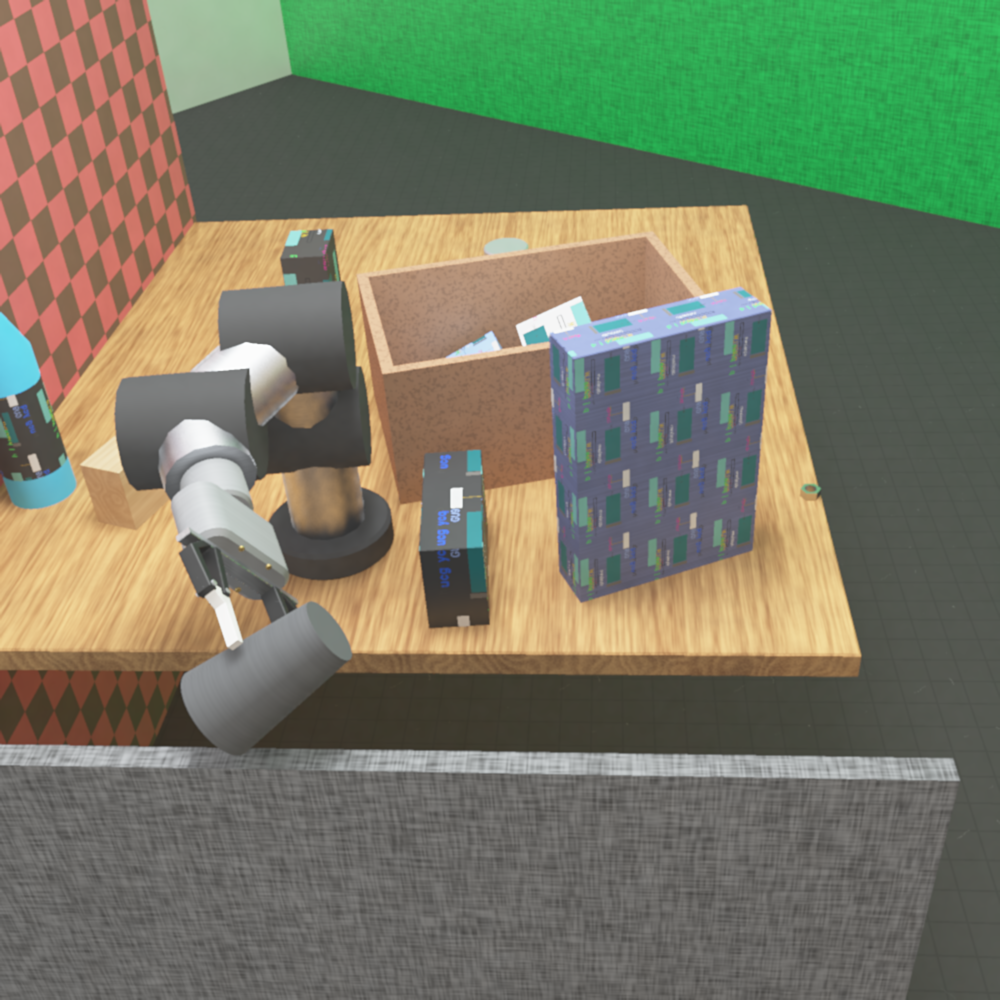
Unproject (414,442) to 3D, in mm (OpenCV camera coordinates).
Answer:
(-94, -63, 1278)

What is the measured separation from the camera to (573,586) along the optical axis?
117.1cm

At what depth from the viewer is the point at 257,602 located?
3.924 ft

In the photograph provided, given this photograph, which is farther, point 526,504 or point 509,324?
point 509,324

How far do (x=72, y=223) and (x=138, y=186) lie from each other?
0.250 m

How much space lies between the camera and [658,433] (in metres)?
1.081

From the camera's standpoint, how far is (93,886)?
3.144ft

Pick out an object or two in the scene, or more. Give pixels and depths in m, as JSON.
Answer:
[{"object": "box", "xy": [657, 439], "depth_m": 1.085}]

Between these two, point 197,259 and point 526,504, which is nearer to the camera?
point 526,504

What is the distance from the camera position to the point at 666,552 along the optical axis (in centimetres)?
116.8

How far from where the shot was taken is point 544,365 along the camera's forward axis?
125.7cm

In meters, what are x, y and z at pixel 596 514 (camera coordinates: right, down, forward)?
(0.092, 0.014, 1.107)

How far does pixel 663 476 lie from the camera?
1.112 metres

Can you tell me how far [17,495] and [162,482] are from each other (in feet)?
1.497

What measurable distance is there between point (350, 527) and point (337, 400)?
15.7 cm

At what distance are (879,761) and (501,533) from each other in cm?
53.6

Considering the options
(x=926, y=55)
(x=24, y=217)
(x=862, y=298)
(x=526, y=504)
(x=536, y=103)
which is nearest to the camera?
(x=526, y=504)

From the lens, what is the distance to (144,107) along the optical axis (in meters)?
1.844
